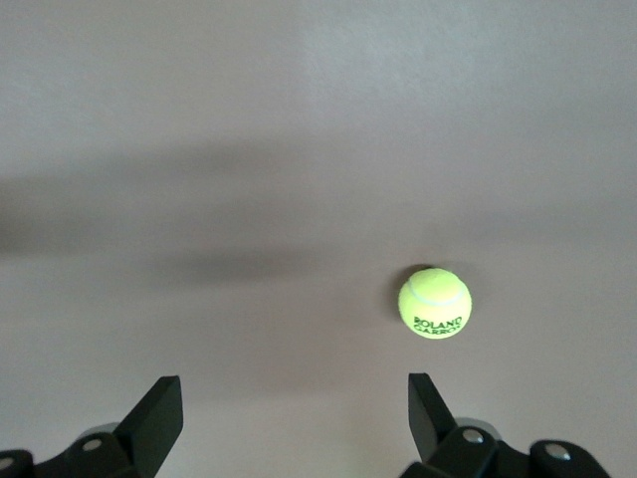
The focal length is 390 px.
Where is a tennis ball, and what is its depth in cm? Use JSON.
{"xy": [434, 299], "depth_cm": 36.6}
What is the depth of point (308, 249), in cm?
40.0
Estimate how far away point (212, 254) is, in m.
0.401
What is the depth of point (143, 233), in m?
0.391
